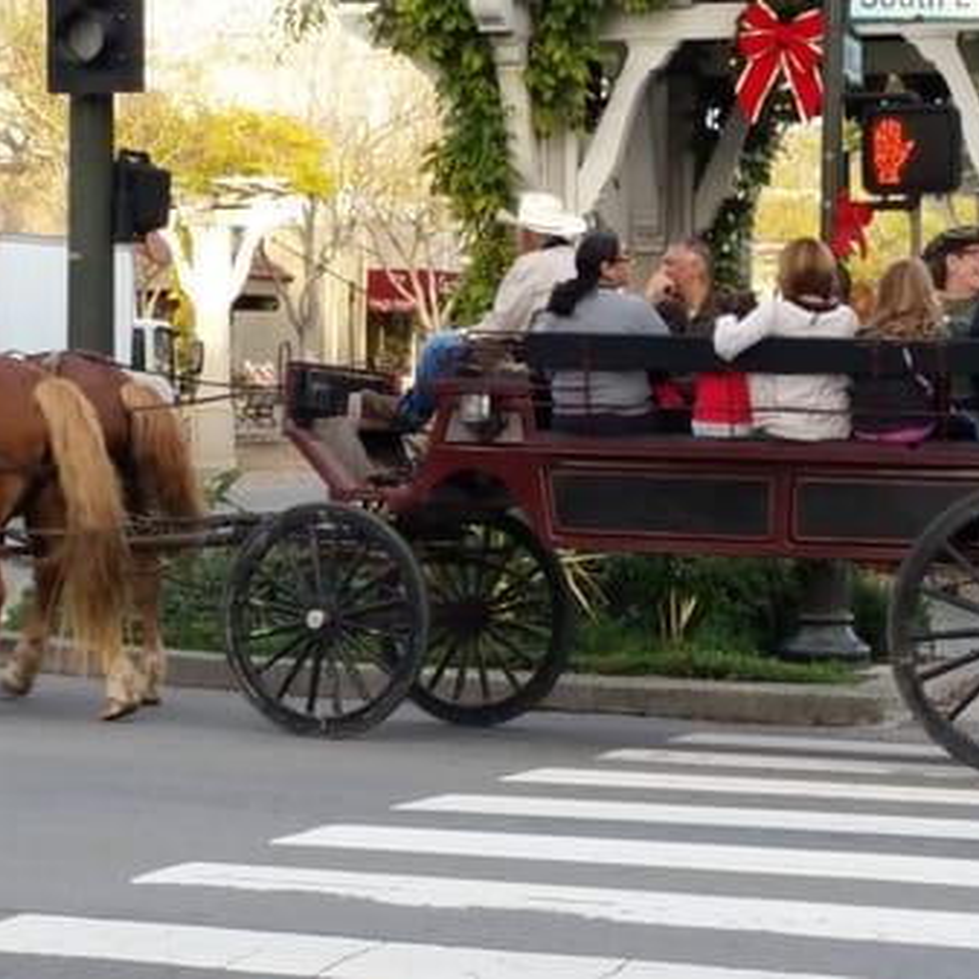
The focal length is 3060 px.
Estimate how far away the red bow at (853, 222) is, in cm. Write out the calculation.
Edges: (849, 192), (840, 260)
True size ~ 37.7 cm
Size in pixels = sqrt((849 - 840)**2 + (260 - 192)**2) = 69 px
Distance from the camera = focal length * true size / size in pixels = 3060 * 37.7 / 69 = 1671.9 cm
